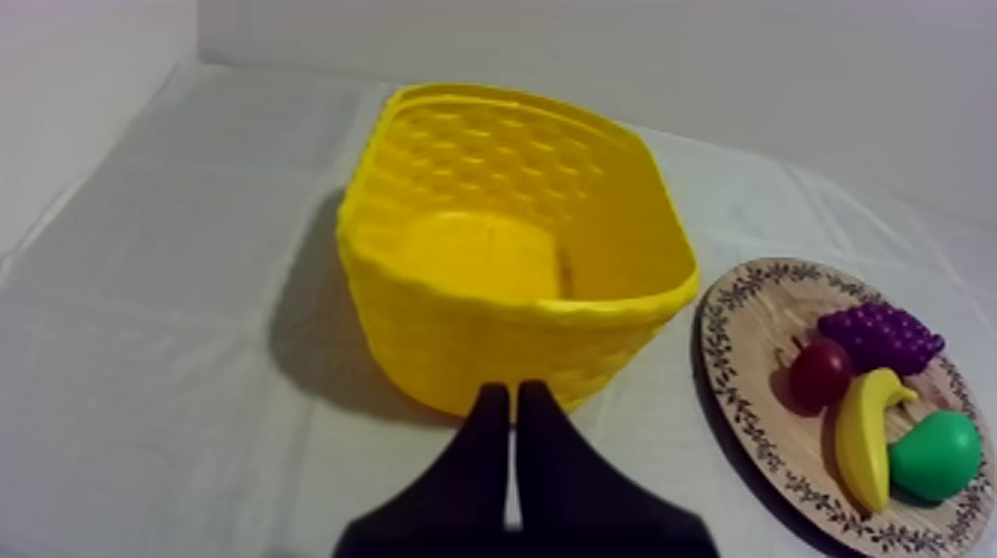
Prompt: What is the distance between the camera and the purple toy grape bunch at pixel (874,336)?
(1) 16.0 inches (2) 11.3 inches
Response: 1

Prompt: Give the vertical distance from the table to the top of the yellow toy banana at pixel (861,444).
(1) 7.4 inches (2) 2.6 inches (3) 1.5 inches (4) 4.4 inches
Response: 3

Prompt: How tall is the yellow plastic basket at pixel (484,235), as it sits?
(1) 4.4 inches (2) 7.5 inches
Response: 1

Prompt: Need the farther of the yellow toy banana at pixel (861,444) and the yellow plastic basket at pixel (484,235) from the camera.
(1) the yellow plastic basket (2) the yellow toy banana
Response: 1

